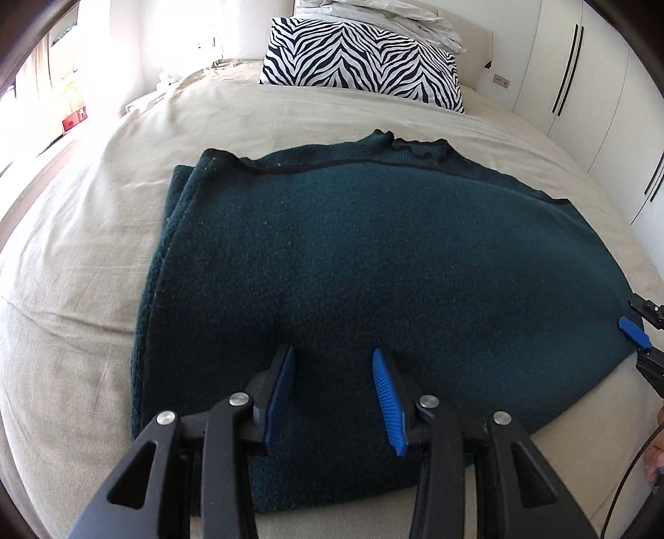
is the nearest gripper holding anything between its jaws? No, its jaws are open
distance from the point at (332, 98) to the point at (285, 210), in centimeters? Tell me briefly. ~40.8 cm
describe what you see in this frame An open gripper with blue pads is over a dark green-blue piece of fabric laid on a beige bed, with a zebra-print pillow and white wardrobes behind and part of a second gripper at the right.
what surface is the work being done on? A bed with a beige sheet
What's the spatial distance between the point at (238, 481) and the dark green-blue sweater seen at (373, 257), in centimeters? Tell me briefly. About 12.6 cm.
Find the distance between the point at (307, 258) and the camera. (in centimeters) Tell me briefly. Its depth is about 13.9 cm.
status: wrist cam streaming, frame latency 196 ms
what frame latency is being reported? The reported frame latency is 196 ms.
